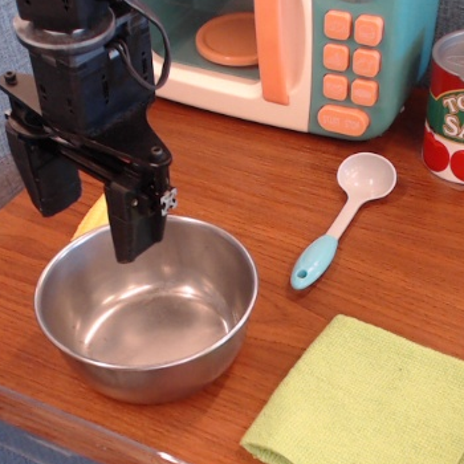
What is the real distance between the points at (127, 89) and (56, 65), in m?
0.036
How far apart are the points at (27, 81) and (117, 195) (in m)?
0.078
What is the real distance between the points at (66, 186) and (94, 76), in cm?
9.1
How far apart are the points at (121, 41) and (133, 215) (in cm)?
7.3
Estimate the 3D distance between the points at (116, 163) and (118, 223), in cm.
2.8
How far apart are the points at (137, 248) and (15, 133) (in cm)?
7.7
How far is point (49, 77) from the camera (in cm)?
33.6
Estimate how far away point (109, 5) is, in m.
0.319
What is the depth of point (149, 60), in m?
0.357
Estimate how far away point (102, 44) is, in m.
0.322
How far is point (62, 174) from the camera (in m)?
0.406
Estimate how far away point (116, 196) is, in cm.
35.3
